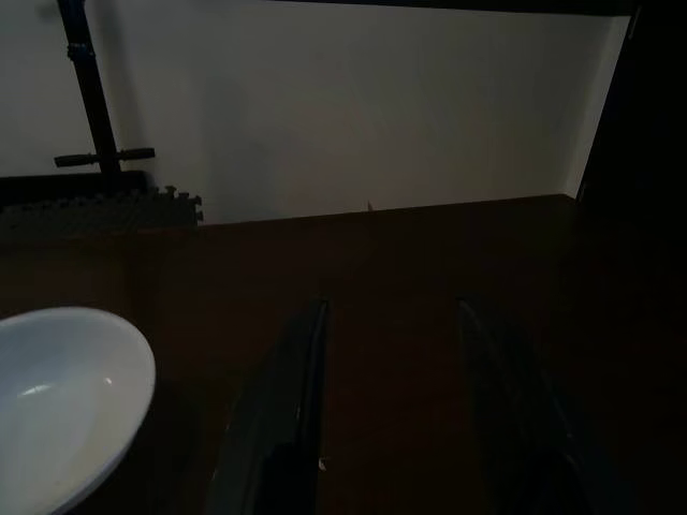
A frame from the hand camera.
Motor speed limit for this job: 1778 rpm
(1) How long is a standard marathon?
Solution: A standard marathon is about 42.195 kilometres long.
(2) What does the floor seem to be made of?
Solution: The dark brown surface looks like it could be wood.
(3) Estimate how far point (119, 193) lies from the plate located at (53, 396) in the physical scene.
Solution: 103.4 cm
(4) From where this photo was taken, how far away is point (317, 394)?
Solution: 7.6 cm
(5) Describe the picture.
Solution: A dim view past two dark gripper fingers shows a white bowl at the left on a dark brown surface, with a pale wall, a black pole and a grey mat with a jigsaw edge behind.
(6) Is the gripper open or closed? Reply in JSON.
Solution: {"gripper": "open"}
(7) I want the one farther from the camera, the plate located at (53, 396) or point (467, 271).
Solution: point (467, 271)
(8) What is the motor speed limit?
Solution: The motor speed limit is 1778 rpm.
